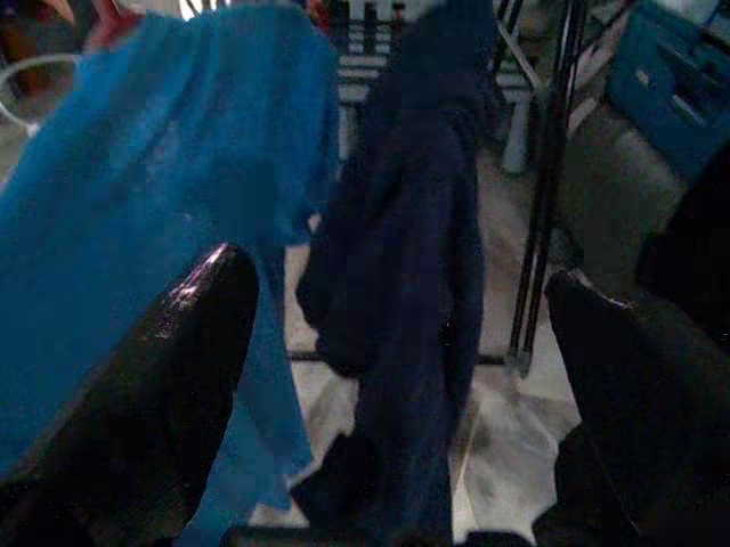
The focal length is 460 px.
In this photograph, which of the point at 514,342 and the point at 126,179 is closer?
the point at 126,179

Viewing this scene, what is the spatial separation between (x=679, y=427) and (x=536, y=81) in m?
0.865

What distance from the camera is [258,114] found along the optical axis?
12.93 inches

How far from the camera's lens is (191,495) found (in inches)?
2.79

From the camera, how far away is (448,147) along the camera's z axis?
0.207 m

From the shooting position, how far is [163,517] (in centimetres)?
6.6

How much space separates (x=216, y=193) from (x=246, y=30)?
0.110 metres

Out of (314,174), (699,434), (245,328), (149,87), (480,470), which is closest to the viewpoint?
(699,434)

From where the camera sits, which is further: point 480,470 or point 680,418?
point 480,470

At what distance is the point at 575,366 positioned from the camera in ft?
0.301

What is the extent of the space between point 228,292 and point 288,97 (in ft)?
0.974

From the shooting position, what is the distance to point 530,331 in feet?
3.015

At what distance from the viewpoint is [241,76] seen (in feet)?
1.027

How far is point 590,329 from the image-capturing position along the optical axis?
0.085m

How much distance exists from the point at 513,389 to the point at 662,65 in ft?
2.046

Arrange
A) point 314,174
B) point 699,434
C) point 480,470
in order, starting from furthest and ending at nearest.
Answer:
point 480,470, point 314,174, point 699,434

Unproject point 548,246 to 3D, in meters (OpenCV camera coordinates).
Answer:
(0.330, -0.036, 0.836)

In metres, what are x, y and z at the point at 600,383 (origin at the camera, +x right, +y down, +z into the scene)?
(0.042, 0.021, 0.081)

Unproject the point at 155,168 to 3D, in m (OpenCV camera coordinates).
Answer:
(-0.128, -0.061, 0.284)

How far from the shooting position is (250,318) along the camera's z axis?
9.4cm

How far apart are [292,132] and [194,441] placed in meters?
0.319

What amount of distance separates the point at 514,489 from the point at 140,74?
2.623 ft

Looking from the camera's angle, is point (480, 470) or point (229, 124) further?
point (480, 470)
